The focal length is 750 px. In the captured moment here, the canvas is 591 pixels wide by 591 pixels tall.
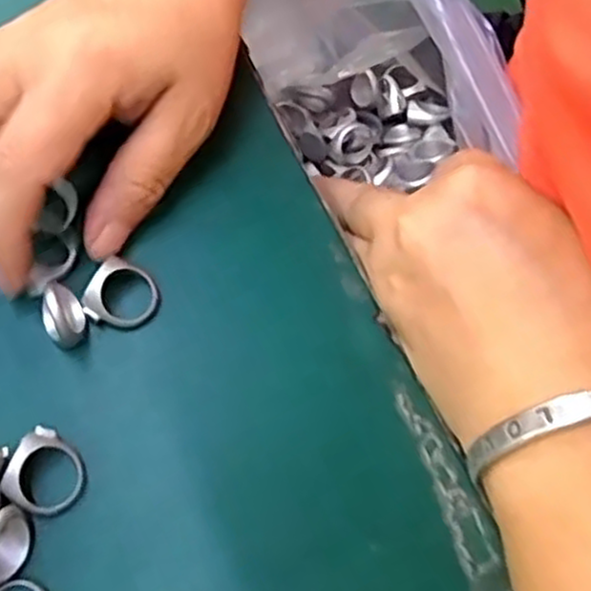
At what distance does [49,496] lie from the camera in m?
0.22

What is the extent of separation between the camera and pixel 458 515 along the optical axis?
23.3cm

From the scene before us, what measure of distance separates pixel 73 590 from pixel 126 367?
6.4 centimetres

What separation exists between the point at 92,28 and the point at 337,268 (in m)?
0.11

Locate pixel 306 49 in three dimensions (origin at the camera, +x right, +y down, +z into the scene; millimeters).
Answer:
(5, -123, 363)

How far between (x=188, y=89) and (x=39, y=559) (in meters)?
0.15

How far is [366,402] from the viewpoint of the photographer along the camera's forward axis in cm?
24.5

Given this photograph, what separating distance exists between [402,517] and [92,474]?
0.09 m

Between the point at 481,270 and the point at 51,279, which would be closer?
the point at 481,270

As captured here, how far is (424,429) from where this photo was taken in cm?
24.2

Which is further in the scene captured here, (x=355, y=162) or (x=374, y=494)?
(x=355, y=162)

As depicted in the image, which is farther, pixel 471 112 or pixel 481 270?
pixel 471 112

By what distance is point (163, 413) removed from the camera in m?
0.24

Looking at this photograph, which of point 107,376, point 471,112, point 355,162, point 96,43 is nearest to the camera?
point 96,43

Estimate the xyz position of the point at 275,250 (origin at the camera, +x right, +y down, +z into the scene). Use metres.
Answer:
(-0.008, -0.016, 0.258)

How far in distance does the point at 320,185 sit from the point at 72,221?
0.321 ft

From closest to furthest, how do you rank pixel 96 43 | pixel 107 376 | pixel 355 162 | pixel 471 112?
1. pixel 96 43
2. pixel 107 376
3. pixel 471 112
4. pixel 355 162

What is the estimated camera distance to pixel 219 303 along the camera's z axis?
0.25 meters

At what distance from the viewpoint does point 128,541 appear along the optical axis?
0.748 ft

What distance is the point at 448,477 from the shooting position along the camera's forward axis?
23.7cm

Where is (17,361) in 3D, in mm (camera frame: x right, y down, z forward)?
(-90, 21, 241)

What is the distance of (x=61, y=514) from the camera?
0.23 m

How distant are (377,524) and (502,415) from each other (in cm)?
5.2
